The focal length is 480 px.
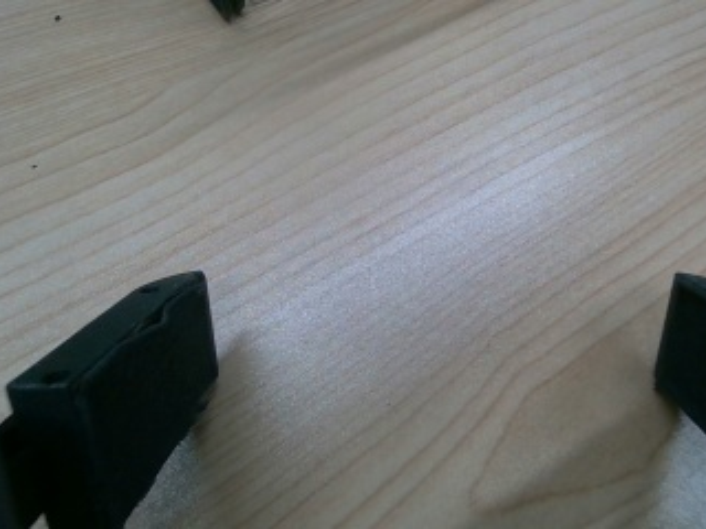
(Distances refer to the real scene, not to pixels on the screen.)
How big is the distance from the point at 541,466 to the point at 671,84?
11.3 centimetres

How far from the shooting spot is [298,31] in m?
0.147

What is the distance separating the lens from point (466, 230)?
0.370 ft

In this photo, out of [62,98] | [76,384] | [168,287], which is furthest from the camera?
[62,98]

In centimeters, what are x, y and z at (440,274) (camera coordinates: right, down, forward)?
(2.0, 0.2, 10.8)

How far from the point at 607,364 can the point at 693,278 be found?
0.087 feet

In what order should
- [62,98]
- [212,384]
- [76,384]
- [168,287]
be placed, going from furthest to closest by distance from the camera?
[62,98] → [212,384] → [168,287] → [76,384]

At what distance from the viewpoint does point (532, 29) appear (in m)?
0.143

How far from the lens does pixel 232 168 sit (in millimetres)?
125

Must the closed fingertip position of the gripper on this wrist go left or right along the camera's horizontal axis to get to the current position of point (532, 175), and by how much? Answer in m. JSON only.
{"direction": "right", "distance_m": 0.028}

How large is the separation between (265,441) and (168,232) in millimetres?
55

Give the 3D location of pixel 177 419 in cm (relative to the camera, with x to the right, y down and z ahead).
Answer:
(-2.7, 2.4, 7.7)

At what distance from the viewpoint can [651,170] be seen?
4.61 inches

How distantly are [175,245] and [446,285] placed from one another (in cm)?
6.4

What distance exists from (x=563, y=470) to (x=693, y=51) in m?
0.129

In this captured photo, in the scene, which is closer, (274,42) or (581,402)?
(581,402)

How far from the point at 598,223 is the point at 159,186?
0.109 m

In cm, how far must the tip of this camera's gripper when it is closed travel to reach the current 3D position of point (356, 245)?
2.1

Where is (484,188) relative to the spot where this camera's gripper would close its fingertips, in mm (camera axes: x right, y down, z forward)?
(15, -27, 5)

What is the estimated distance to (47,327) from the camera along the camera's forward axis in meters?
0.109

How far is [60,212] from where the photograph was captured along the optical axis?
0.401ft

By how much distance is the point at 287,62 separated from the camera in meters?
0.142

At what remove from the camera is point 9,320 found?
11.0 cm

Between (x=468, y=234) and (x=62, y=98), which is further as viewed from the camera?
(x=62, y=98)

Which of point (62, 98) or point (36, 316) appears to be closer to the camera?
point (36, 316)

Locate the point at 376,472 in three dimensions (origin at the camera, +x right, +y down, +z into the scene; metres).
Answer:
(0.005, 0.040, 0.090)

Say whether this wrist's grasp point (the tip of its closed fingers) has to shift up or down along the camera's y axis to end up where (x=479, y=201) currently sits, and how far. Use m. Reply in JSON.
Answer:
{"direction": "up", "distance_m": 0.023}
